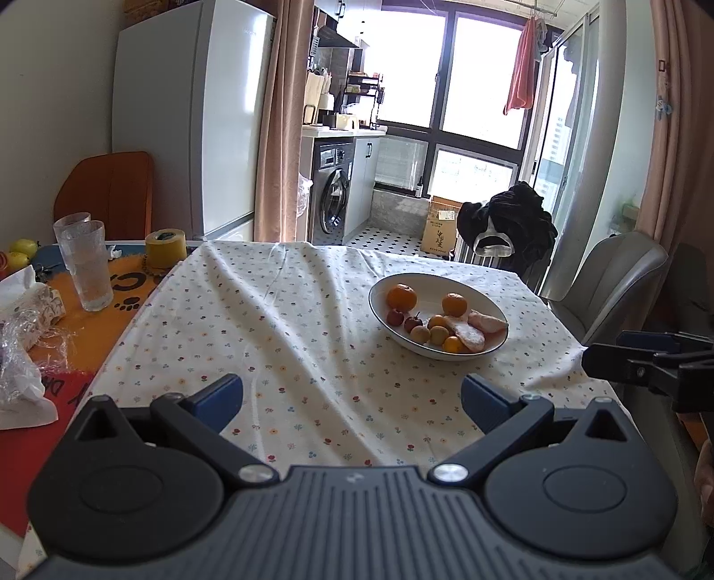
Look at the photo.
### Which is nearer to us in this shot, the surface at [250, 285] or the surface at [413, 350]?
The surface at [413, 350].

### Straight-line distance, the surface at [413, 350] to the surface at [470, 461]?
Approximately 35.2 cm.

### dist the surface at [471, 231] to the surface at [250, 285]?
Approximately 112.1 cm.

